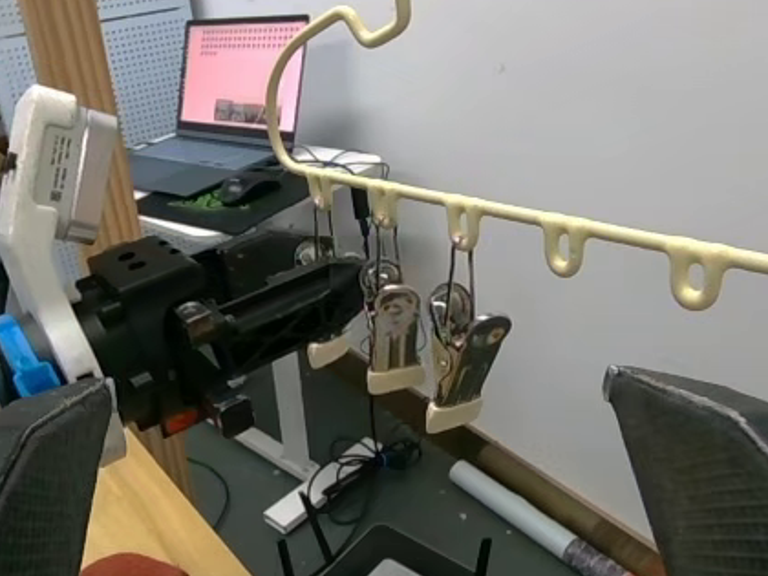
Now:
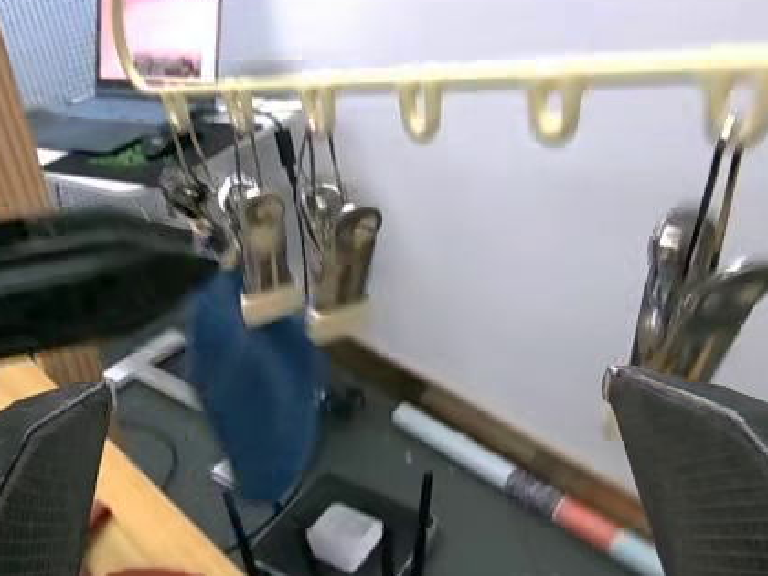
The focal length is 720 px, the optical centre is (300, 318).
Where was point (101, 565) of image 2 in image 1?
out of view
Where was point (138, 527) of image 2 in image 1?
out of view
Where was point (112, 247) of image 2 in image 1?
moved
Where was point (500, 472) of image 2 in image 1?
[559, 540]
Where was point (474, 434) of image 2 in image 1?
[532, 497]
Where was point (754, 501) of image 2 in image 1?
on the gripper
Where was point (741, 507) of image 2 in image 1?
on the gripper
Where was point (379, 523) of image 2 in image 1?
out of view
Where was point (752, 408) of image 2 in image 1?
on the gripper
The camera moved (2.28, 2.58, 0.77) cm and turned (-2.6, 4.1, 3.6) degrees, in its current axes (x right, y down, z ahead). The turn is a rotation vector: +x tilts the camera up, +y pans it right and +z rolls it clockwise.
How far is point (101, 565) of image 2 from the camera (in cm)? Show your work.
In image 1: out of view, so can't triangulate
Estimated depth ~ 37.3 cm
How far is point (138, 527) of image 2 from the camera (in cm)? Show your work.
In image 1: out of view, so can't triangulate
Estimated depth ~ 39.5 cm
